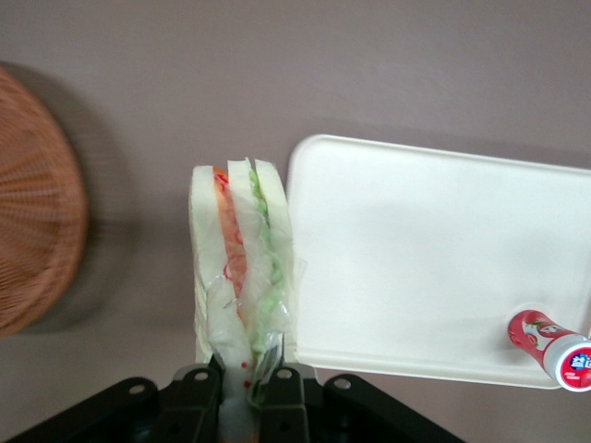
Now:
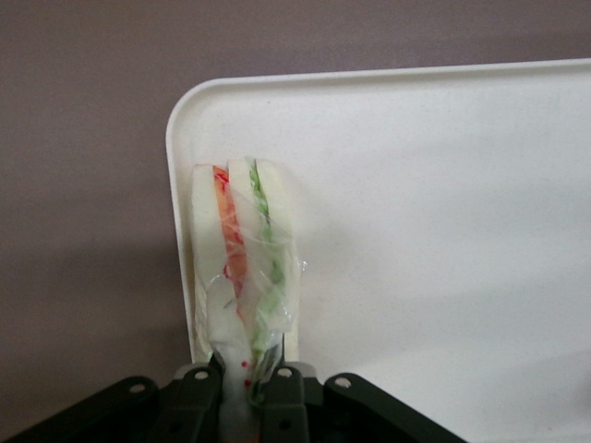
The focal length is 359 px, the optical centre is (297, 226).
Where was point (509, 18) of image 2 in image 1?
[484, 131]
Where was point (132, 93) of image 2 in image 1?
[277, 131]
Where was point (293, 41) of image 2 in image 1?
[369, 121]
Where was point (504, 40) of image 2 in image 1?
[480, 141]
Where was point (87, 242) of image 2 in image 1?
hidden
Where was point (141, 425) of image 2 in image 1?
on the gripper
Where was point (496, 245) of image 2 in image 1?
[454, 250]
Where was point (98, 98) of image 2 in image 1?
[258, 130]
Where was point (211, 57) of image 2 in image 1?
[324, 120]
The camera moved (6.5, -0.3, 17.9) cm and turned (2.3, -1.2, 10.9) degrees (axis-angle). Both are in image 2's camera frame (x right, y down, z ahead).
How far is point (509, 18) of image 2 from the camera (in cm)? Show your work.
Same point in image 1: (484, 131)
Lens distortion: small
With the camera's turn undone = (484, 131) rotated by (-2.3, 1.2, -10.9) degrees = (471, 111)
Parallax in y = 111 - 18 = 93 px
Pixels from centre = 111 - 226 = -115 px
Depth = (focal length · move down - pixels from centre · move ahead) / parallax = (359 · (-0.3) - (-115) · 17.9) / 93 = (-107.7 - (-2058.5)) / 93 = 1950.8 / 93 = 21.0 cm
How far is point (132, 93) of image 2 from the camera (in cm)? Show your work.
Same point in image 1: (277, 131)
Lens distortion: small
With the camera's turn undone = (277, 131) rotated by (-2.3, 1.2, -10.9) degrees = (269, 151)
Parallax in x = 269 - 132 = 137 px
Pixels from centre = 269 - 297 = -28 px
Depth = (focal length · move right - pixels from centre · move ahead) / parallax = (359 · 6.5 - (-28) · 17.9) / 137 = (2333.5 - (-501.2)) / 137 = 2834.7 / 137 = 20.7 cm
